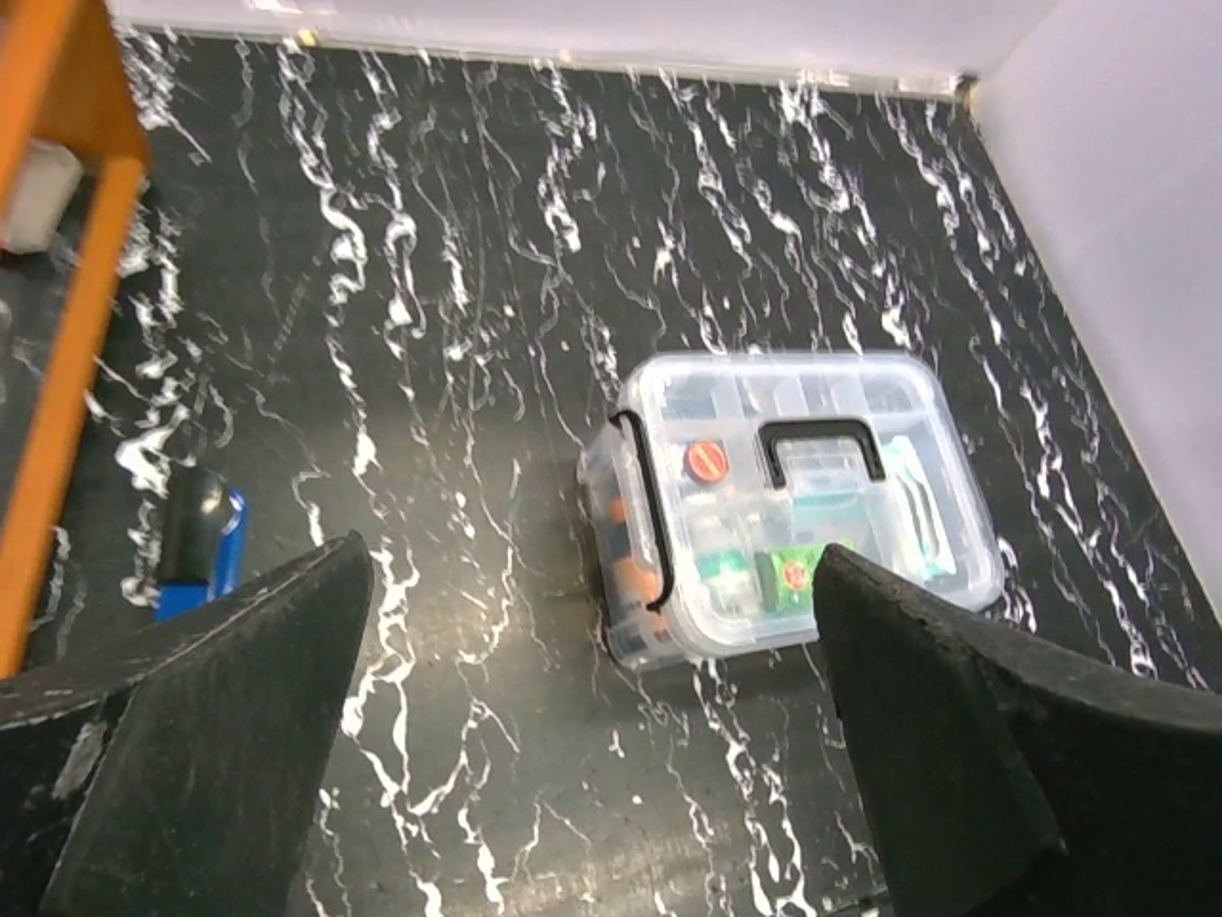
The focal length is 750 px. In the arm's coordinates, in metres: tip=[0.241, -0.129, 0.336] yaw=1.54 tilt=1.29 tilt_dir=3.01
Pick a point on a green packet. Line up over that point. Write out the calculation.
Green packet: at (787, 568)
Where the gripper would land: (406, 700)
Error right in the image ≈ 0.180 m
Error up in the image ≈ 0.065 m
Image right, in the arm's axes = (cos(yaw), sin(yaw)) = (cos(1.54), sin(1.54)) = (0.031, 1.000)
Image up, in the arm's axes = (-sin(yaw), cos(yaw)) = (-1.000, 0.031)
Move = error right × image right + error up × image up = 0.180 × (0.031, 1.000) + 0.065 × (-1.000, 0.031) = (-0.059, 0.182) m
Target = tip + move = (0.241, -0.129) + (-0.059, 0.182) = (0.182, 0.053) m
Length of the move = √((-0.059)² + 0.182²) = 0.191 m
Lined up to begin with (within 0.02 m)? 0.191 ≥ 0.02, so no
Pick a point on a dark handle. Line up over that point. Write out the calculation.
Dark handle: at (837, 428)
Where the gripper would land: (406, 700)
Error right in the image ≈ 0.219 m
Error up in the image ≈ 0.151 m
Image right, in the arm's axes = (cos(yaw), sin(yaw)) = (cos(1.54), sin(1.54)) = (0.031, 1.000)
Image up, in the arm's axes = (-sin(yaw), cos(yaw)) = (-1.000, 0.031)
Move = error right × image right + error up × image up = 0.219 × (0.031, 1.000) + 0.151 × (-1.000, 0.031) = (-0.144, 0.224) m
Target = tip + move = (0.241, -0.129) + (-0.144, 0.224) = (0.097, 0.095) m
Length of the move = √((-0.144)² + 0.224²) = 0.266 m
Lined up to begin with (within 0.02 m)? 0.266 ≥ 0.02, so no
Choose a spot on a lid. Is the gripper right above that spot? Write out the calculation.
Lid: at (783, 457)
Where the gripper would land: (406, 700)
Error right in the image ≈ 0.181 m
Error up in the image ≈ 0.128 m
Image right, in the arm's axes = (cos(yaw), sin(yaw)) = (cos(1.54), sin(1.54)) = (0.031, 1.000)
Image up, in the arm's axes = (-sin(yaw), cos(yaw)) = (-1.000, 0.031)
Move = error right × image right + error up × image up = 0.181 × (0.031, 1.000) + 0.128 × (-1.000, 0.031) = (-0.122, 0.185) m
Target = tip + move = (0.241, -0.129) + (-0.122, 0.185) = (0.119, 0.056) m
Length of the move = √((-0.122)² + 0.185²) = 0.222 m
Lined up (within 0.02 m)? 0.222 ≥ 0.02, so no
